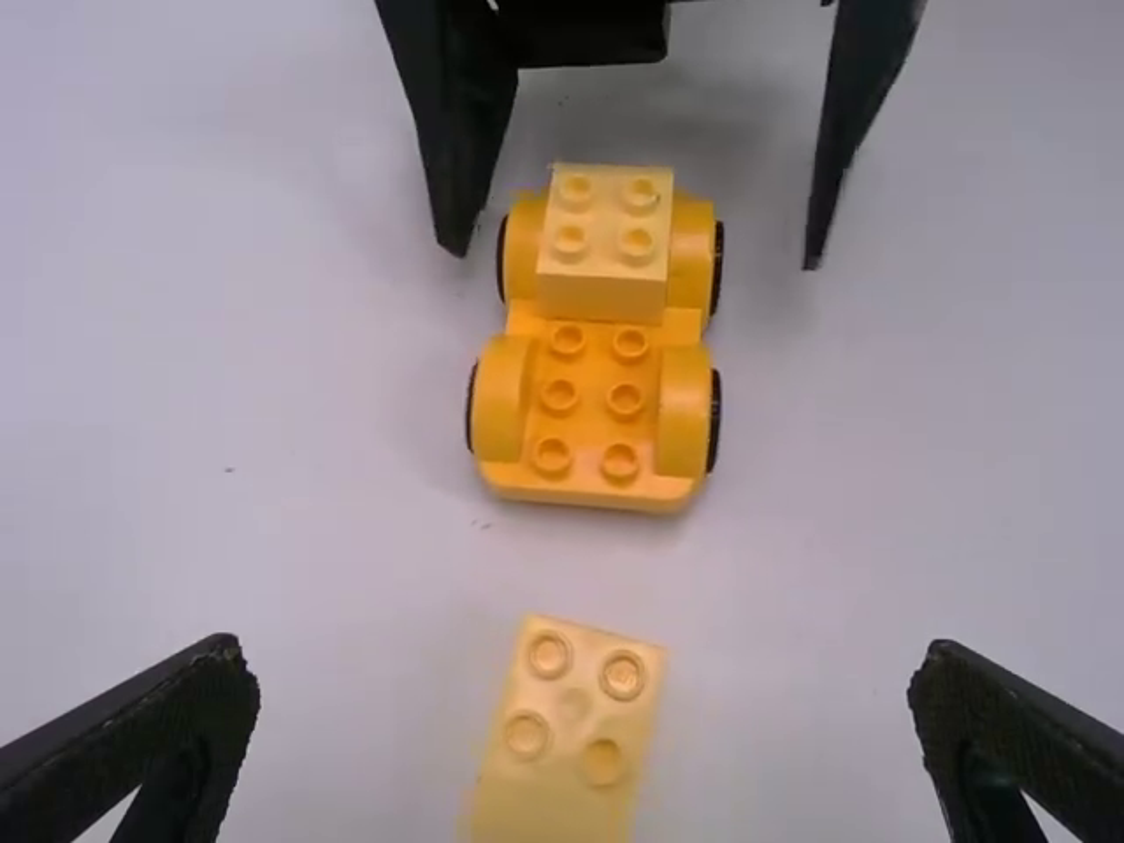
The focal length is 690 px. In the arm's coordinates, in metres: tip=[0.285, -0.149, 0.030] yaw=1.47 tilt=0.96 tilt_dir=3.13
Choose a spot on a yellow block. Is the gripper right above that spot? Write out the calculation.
Yellow block: at (575, 719)
Spot straight below the gripper: (612, 715)
Error right in the image: about -0.008 m
Error up in the image: about -0.001 m
Image right, in the arm's axes = (cos(yaw), sin(yaw)) = (cos(1.47), sin(1.47)) = (0.101, 0.995)
Image up, in the arm's axes = (-sin(yaw), cos(yaw)) = (-0.995, 0.101)
Move = error right * image right + error up * image up = -0.008 * (0.101, 0.995) + (-0.001) * (-0.995, 0.101) = (0.000, -0.008) m
Target = tip + move = (0.285, -0.149) + (0.000, -0.008) = (0.285, -0.157) m
Length of the move = sqrt(0.000^2 + (-0.008)^2) = 0.008 m
Lined up (within 0.02 m)? 0.008 < 0.02, so yes
